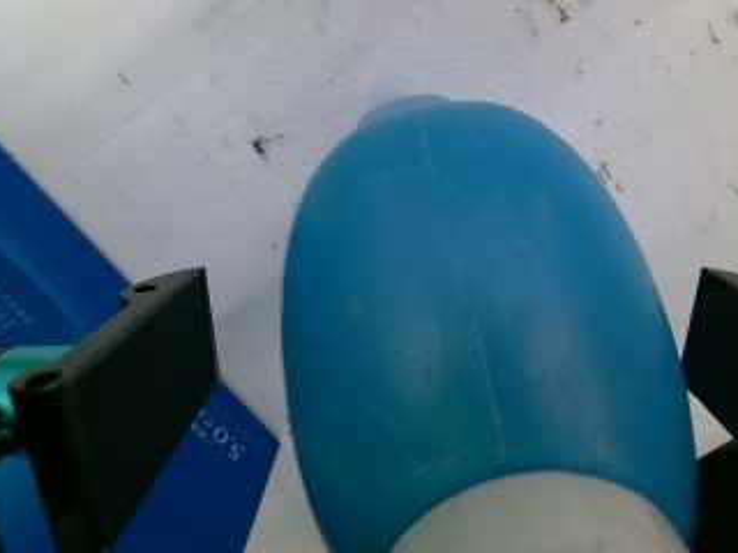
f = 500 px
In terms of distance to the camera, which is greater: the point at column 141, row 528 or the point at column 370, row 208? point at column 141, row 528
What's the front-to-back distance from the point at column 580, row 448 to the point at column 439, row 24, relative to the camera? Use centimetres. 13.1
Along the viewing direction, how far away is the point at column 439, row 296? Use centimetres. 6.7
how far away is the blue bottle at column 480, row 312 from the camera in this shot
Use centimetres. 6.6
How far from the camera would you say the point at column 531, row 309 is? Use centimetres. 6.6
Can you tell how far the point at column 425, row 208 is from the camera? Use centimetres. 7.3
